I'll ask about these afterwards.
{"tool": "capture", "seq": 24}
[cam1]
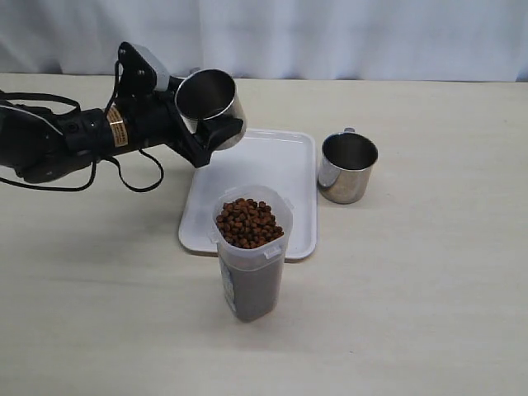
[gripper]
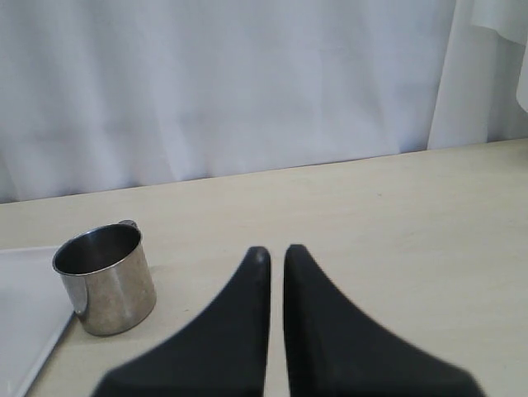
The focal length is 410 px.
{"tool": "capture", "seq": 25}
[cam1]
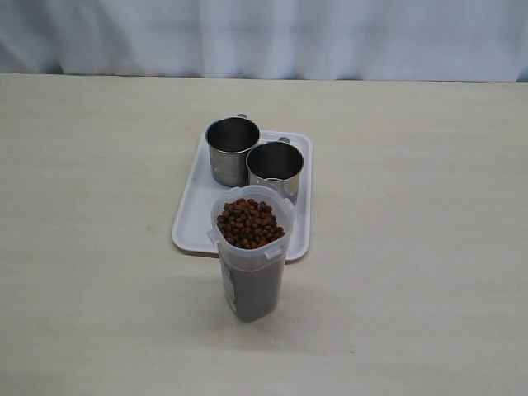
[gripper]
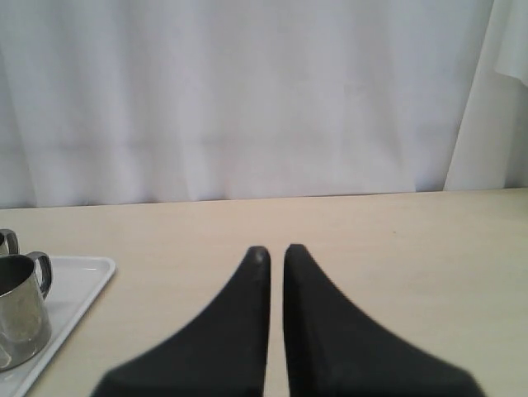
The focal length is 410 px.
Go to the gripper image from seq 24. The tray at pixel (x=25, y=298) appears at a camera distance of 46.7 centimeters.
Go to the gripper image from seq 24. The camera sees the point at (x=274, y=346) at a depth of 37.1 centimeters.
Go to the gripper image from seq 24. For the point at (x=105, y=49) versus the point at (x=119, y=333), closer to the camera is the point at (x=119, y=333).
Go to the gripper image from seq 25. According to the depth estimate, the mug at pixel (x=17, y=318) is 37.7 centimeters from the camera.
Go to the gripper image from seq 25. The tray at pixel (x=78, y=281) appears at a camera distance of 51.4 centimeters.
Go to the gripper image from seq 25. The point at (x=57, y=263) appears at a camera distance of 55.0 centimeters.
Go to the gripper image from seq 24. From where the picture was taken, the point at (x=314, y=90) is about 66.5 centimeters away.
